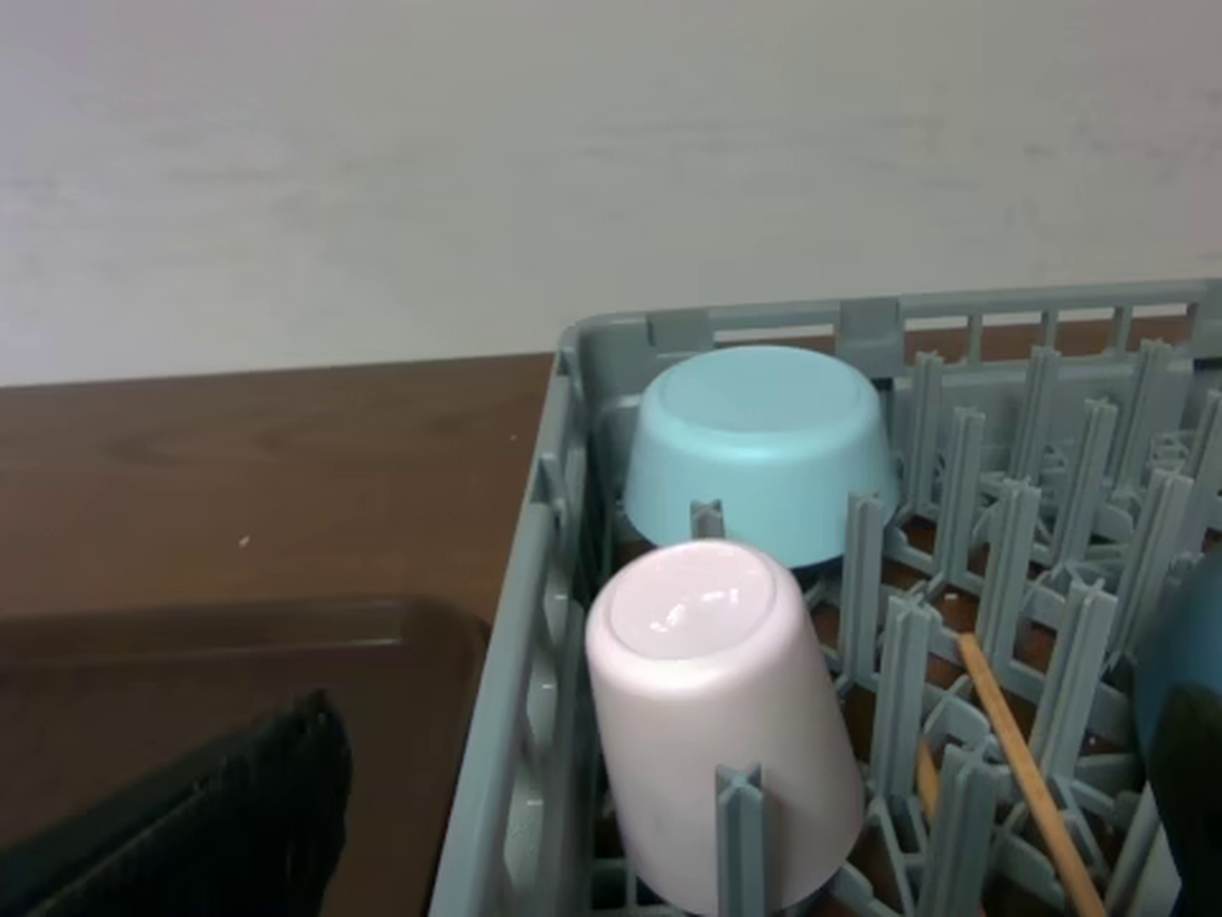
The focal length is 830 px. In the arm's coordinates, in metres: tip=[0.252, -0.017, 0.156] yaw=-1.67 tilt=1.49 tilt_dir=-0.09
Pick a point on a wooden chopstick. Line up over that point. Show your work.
Wooden chopstick: pixel (1047, 816)
Spot straight below the gripper: below the picture
Offset right in the picture ≈ 0.088 m
Offset up in the picture ≈ 0.099 m
Picture right, in the arm's axes = (cos(yaw), sin(yaw)) = (cos(-1.67), sin(-1.67)) = (-0.099, -0.995)
Picture up, in the arm's axes = (-sin(yaw), cos(yaw)) = (0.995, -0.099)
Move = offset right × picture right + offset up × picture up = 0.088 × (-0.099, -0.995) + 0.099 × (0.995, -0.099) = (0.090, -0.097) m
New position = tip + move = (0.252, -0.017) + (0.090, -0.097) = (0.342, -0.114) m
Distance to move = √(0.090² + (-0.097)²) = 0.132 m
Lined up before moving (within 0.02 m)? 0.132 ≥ 0.02, so no
